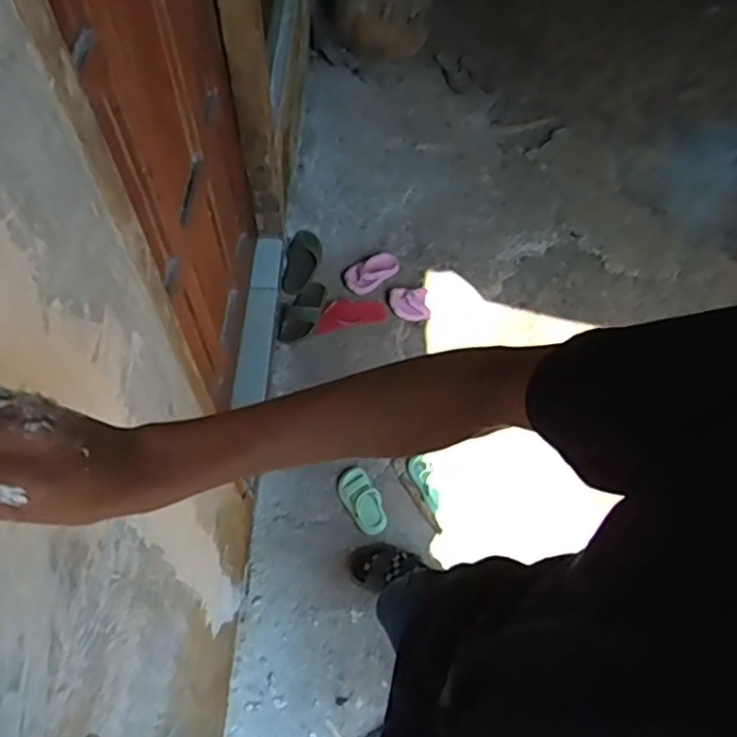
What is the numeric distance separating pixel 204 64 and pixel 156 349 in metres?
0.799

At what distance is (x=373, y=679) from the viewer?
1.466 m

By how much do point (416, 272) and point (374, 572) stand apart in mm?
945

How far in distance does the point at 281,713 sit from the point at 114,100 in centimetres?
123.8

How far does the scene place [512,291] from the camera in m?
2.086

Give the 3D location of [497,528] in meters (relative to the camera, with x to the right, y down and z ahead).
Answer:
(0.324, 0.402, 1.611)

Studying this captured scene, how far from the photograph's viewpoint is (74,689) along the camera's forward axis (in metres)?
0.598

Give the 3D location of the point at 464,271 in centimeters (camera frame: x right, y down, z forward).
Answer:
(31.4, -31.7, 210.8)

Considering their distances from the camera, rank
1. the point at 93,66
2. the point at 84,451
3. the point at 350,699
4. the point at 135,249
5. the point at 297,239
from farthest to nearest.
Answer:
1. the point at 297,239
2. the point at 350,699
3. the point at 93,66
4. the point at 135,249
5. the point at 84,451

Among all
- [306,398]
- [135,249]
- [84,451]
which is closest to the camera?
[84,451]

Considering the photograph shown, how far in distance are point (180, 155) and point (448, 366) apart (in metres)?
0.897

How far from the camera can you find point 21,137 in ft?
1.511

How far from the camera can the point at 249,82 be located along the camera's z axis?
1482 millimetres

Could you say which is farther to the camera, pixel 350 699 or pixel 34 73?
pixel 350 699

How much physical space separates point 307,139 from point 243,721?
1.800m

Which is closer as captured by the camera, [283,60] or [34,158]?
[34,158]

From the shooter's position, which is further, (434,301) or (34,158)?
(434,301)

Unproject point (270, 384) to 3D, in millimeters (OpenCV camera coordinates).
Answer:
(-266, 45, 1738)

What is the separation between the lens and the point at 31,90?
0.469 metres

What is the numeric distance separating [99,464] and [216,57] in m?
1.257

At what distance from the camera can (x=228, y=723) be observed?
4.425 feet

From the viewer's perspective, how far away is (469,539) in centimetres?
161.8

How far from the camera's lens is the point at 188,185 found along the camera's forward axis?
124.3 cm
